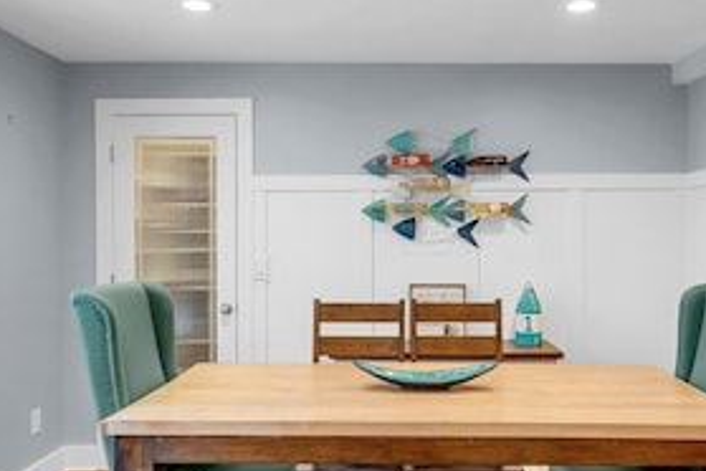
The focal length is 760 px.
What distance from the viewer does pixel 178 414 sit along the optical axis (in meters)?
2.15

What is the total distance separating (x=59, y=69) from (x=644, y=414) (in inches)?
145

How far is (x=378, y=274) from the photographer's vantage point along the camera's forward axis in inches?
170

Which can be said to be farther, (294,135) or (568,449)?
(294,135)

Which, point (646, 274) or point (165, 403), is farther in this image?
point (646, 274)

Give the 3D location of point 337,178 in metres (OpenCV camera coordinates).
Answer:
(-0.07, -0.32, 4.32)

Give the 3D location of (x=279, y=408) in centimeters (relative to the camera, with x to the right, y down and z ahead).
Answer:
(-20, 49, 219)

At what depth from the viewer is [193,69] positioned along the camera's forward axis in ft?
14.4

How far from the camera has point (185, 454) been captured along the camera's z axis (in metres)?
2.14

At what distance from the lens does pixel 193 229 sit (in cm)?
446

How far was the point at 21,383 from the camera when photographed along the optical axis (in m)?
3.99

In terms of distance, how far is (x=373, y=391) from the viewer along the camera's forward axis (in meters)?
2.45

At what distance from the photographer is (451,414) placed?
2.10 meters

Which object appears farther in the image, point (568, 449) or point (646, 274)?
point (646, 274)

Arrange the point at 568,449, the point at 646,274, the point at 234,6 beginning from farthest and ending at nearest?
1. the point at 646,274
2. the point at 234,6
3. the point at 568,449

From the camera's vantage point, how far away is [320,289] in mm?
4337

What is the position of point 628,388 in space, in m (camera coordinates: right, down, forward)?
(0.92, 0.51, 2.42)

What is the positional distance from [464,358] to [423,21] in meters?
1.53

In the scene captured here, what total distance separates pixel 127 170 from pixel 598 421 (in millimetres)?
3234

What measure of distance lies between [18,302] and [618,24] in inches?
126

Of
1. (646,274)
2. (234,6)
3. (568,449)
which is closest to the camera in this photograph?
(568,449)

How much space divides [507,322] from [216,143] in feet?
6.32

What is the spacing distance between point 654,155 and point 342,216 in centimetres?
180
